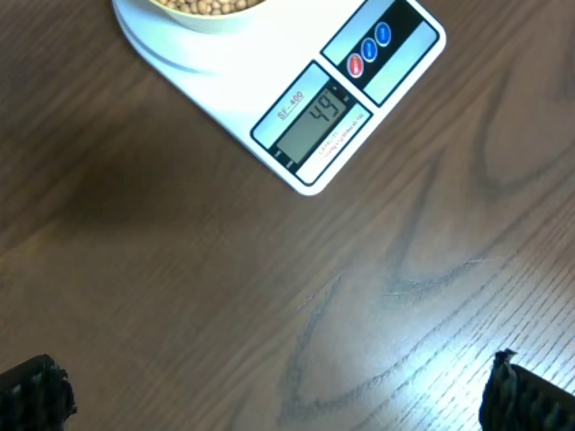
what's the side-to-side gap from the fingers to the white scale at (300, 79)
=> right 1.5cm
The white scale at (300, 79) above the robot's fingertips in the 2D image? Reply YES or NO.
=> YES
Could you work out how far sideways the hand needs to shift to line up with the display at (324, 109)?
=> right 3.2cm
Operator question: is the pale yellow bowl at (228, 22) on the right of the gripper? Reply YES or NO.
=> NO
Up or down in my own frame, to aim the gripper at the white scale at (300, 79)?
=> up
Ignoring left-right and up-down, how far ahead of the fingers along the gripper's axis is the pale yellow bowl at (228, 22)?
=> approximately 20.7cm
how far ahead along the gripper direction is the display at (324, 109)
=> approximately 23.4cm
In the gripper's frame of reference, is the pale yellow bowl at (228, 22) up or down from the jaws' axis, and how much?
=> up 6.9cm
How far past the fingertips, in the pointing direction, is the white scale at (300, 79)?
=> approximately 24.1cm
